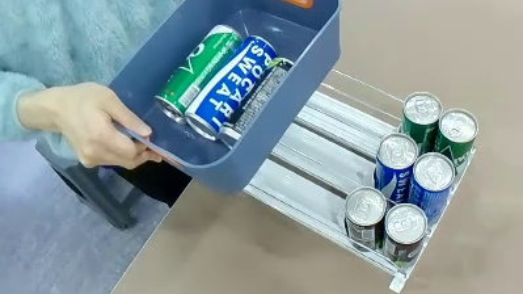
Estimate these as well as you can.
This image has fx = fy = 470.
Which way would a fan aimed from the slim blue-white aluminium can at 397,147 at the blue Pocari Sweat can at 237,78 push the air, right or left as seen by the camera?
Left.
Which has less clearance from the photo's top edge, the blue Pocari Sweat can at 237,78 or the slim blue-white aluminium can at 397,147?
The blue Pocari Sweat can.
